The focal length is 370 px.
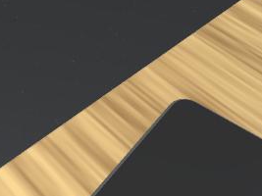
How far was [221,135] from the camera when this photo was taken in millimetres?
190

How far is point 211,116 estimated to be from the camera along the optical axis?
198mm

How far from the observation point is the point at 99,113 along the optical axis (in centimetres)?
20.5

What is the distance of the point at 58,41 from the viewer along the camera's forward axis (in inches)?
44.37

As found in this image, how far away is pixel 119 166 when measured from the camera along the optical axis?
0.175 metres

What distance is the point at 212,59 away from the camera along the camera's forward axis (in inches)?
9.37

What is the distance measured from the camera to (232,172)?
17.7cm

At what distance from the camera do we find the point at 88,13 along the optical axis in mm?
1224

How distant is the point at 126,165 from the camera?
0.175m
